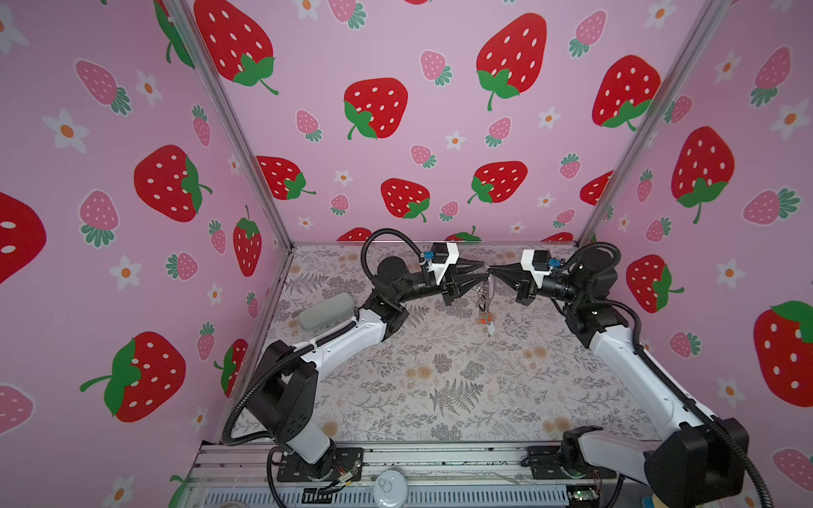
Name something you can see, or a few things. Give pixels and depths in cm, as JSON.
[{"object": "white round knob", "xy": [390, 487], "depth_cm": 67.7}, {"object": "aluminium front rail", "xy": [219, 464], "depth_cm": 76.9}]
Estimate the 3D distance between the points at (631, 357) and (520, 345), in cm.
48.1
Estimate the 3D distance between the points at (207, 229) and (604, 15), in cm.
111.3
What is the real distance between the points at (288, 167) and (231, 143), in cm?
16.9
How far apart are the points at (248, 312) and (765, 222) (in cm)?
131.4
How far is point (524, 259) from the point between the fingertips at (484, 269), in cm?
10.8
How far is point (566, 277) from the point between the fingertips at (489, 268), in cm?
15.2
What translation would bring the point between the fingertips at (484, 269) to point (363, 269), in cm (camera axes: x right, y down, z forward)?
-24.0, 0.0, -9.5
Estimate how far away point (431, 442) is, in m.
0.797
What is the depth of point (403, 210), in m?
1.172
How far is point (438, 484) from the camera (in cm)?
73.3
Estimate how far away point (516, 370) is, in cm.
91.3
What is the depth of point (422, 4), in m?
0.714
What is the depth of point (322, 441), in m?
0.628
